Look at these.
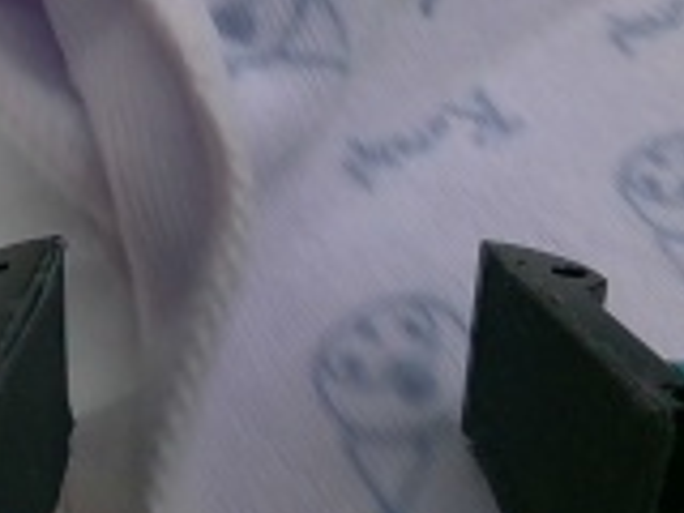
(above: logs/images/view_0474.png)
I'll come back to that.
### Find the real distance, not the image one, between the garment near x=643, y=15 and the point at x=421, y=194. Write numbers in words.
Three inches

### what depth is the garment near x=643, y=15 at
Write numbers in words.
Six inches

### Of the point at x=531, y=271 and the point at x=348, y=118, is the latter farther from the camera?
Yes

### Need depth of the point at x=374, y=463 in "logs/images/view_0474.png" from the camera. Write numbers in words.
Four inches

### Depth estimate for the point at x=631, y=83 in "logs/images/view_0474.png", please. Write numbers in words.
Six inches

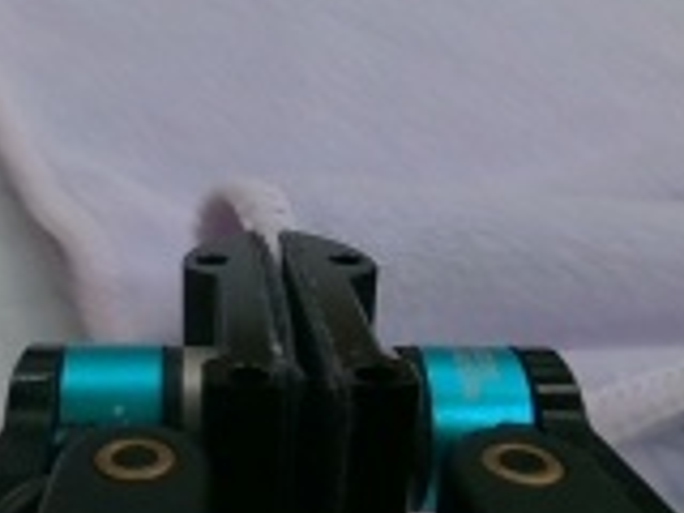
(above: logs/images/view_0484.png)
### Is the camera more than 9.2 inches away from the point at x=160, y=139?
No

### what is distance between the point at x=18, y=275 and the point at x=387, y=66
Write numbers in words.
Four inches

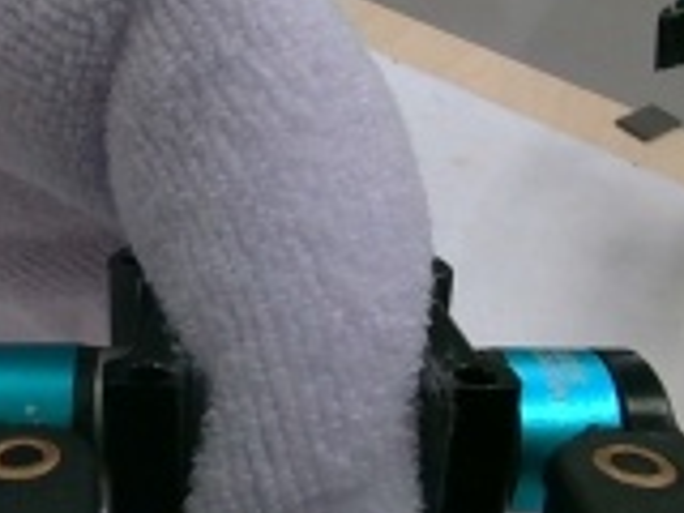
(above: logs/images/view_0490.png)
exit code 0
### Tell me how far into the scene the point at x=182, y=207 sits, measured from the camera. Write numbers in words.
Three inches

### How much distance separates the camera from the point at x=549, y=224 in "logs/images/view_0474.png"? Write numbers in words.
Five inches

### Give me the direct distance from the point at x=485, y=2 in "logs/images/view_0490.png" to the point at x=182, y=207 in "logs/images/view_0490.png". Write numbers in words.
Ninety-two inches

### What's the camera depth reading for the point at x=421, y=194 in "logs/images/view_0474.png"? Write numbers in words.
Five inches

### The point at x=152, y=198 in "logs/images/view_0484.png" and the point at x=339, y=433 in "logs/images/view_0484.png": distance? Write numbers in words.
Four inches

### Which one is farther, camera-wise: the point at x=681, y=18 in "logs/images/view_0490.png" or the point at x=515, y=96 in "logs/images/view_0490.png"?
The point at x=515, y=96 in "logs/images/view_0490.png"

